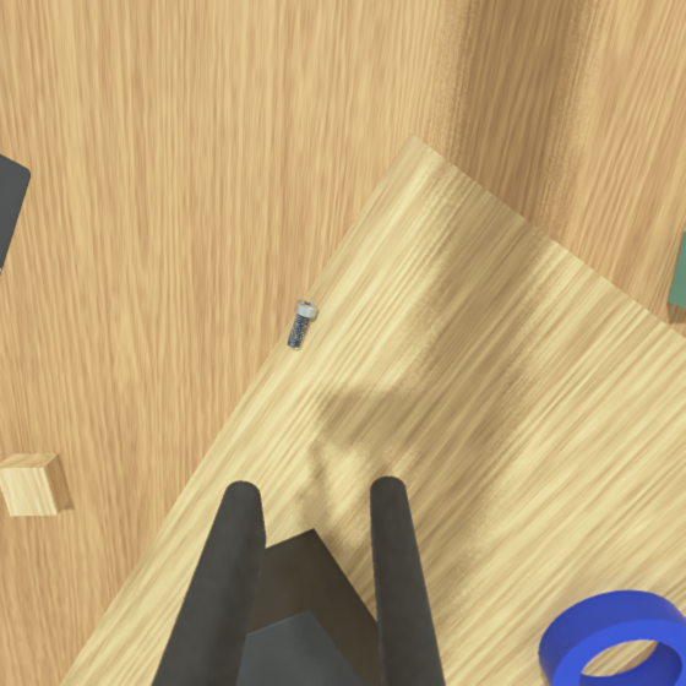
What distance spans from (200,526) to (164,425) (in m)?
0.079

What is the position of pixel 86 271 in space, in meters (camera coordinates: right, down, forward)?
(-0.140, -0.039, 0.235)

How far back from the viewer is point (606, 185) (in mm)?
226

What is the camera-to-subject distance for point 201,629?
2.86 inches

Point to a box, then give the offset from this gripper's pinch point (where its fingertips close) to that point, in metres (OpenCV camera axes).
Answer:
(308,622), offset (-0.013, 0.112, 0.129)

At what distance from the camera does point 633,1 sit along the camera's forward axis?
19.9cm

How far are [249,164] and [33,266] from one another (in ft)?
0.428

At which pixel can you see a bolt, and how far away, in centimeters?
(300, 322), 23.7 centimeters

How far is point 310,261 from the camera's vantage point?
23.6cm

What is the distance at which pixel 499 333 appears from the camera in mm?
252

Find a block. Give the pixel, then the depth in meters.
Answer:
(34, 484), 0.263 meters

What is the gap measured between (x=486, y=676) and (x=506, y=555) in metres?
0.129

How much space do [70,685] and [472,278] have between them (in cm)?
43.8

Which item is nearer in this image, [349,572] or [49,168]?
[49,168]

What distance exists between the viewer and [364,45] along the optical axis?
20.3cm

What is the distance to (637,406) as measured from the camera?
271 millimetres

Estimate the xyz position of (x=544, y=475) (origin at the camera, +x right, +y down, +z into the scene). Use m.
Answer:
(0.134, 0.088, 0.287)

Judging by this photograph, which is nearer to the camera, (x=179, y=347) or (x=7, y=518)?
(x=179, y=347)

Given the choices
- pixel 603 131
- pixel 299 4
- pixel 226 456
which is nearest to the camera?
pixel 299 4

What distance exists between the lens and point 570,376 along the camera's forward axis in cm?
26.3
